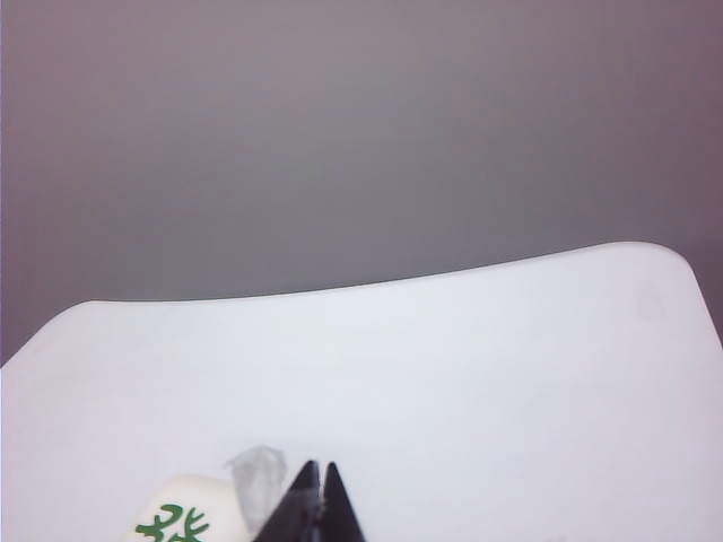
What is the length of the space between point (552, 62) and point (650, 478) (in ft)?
1.653

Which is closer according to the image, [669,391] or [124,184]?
[669,391]

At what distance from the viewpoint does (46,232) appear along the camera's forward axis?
105.0 cm

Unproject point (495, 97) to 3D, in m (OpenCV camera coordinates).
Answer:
(0.165, -0.223, 0.670)

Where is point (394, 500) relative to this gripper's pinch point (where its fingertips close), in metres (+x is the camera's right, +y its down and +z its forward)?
(0.026, 0.107, 0.225)

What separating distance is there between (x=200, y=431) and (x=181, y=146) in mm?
559

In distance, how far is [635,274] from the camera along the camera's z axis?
0.416 metres

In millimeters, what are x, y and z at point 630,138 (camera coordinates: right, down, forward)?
(337, -168, 662)

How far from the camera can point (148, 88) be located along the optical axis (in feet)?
2.563

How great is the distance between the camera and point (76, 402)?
0.510m

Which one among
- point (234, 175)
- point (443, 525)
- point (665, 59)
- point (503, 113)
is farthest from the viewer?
point (234, 175)

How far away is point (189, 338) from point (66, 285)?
2.554 ft

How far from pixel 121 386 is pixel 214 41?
475 millimetres

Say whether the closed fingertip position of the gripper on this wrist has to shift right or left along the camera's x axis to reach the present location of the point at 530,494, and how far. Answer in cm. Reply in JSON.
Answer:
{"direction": "right", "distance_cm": 10.3}

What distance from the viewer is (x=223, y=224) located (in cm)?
93.3

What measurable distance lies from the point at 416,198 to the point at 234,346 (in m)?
0.407

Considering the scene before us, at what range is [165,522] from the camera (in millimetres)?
282

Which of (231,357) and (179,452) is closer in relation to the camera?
(179,452)

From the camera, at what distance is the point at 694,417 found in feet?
1.006

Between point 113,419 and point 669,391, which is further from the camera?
point 113,419

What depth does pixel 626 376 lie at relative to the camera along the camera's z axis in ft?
1.127

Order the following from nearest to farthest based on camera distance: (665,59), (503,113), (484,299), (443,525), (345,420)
1. (443,525)
2. (345,420)
3. (484,299)
4. (665,59)
5. (503,113)

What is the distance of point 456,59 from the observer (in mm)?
649

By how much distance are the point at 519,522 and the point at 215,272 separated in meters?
0.841

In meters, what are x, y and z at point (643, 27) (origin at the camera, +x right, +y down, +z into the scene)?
(0.309, -0.272, 0.578)

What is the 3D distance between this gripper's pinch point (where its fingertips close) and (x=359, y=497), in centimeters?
25.9

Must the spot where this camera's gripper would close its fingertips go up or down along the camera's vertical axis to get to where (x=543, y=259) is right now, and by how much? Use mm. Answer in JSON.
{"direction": "up", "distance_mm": 46}
